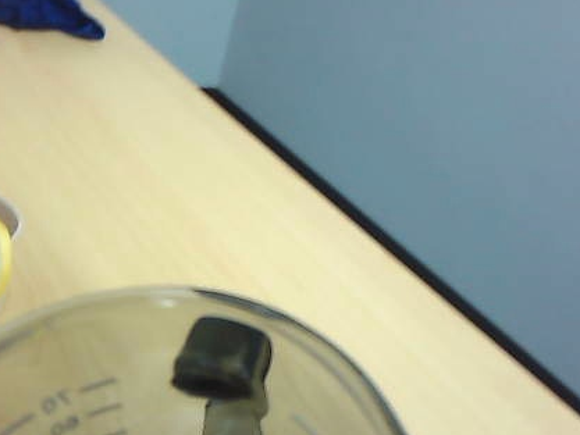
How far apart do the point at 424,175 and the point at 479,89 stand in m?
0.293

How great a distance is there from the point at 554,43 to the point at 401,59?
45.8 centimetres

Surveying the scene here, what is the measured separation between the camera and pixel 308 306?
21.47 inches

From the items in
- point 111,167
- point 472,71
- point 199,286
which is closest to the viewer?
point 199,286

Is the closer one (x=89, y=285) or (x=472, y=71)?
(x=89, y=285)

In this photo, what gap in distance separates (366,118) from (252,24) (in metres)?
0.688

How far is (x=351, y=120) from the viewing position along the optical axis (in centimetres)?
210.5

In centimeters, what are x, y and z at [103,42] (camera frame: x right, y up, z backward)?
(-26.9, 25.3, -90.6)

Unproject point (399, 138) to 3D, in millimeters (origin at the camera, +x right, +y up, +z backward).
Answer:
(330, 239, -1962)

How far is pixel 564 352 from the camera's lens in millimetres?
1699

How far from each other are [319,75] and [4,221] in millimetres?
1903

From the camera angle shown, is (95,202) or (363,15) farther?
(363,15)

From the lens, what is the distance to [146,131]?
2.369 ft

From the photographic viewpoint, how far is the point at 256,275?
55.9cm

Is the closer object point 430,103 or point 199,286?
point 199,286

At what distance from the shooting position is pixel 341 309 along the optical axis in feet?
1.826

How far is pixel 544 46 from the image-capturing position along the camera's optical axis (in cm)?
159.1

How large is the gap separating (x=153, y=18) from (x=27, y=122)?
1814 mm

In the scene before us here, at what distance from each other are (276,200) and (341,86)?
150.7 cm

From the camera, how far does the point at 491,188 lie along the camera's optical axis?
1750 millimetres

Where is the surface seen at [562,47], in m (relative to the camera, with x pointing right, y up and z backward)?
(0.633, 0.395, -1.560)

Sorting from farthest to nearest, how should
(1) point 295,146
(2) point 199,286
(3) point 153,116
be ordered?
1. (1) point 295,146
2. (3) point 153,116
3. (2) point 199,286

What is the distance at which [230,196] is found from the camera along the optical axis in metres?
0.657
